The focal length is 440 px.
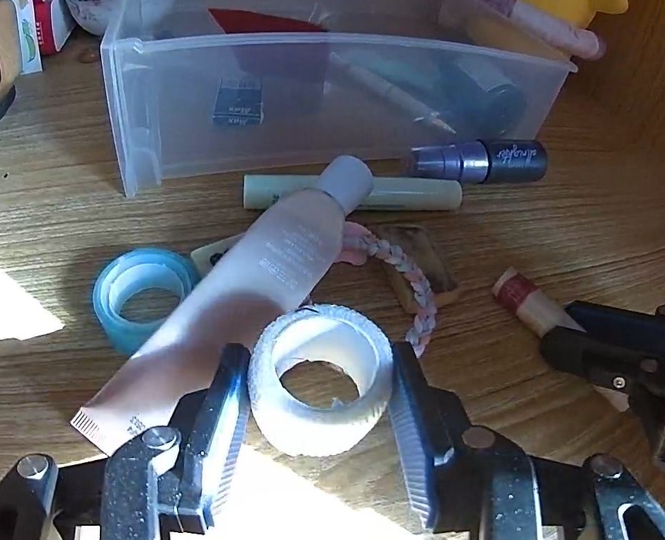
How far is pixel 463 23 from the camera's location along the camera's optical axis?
0.978ft

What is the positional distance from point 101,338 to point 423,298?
119 millimetres

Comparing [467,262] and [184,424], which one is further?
[467,262]

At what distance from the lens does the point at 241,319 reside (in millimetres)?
133

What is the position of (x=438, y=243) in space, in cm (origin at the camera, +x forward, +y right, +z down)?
(20.2, 5.0, -1.2)

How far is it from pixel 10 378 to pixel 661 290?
330 mm

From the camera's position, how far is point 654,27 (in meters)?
0.281

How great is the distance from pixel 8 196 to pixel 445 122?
23.9cm

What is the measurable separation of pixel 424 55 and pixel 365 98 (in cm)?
3.6

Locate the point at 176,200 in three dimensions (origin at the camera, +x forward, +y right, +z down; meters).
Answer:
(0.193, -0.073, -0.032)

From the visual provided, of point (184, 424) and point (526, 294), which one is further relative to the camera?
point (526, 294)

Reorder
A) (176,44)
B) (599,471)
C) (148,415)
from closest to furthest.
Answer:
(599,471) → (148,415) → (176,44)

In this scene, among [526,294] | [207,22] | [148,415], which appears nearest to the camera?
[148,415]

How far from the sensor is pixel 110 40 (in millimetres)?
133

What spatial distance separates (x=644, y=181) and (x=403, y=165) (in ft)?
0.770

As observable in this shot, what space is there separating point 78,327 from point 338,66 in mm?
152

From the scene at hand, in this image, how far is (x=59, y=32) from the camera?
0.259m

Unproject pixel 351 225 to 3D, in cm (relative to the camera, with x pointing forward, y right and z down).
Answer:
(17.6, 0.8, -1.8)

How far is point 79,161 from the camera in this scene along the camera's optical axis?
200mm

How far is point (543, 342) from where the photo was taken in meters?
0.163

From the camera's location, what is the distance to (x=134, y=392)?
4.46 inches

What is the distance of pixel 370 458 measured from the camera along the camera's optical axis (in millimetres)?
133

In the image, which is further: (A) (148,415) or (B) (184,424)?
(A) (148,415)
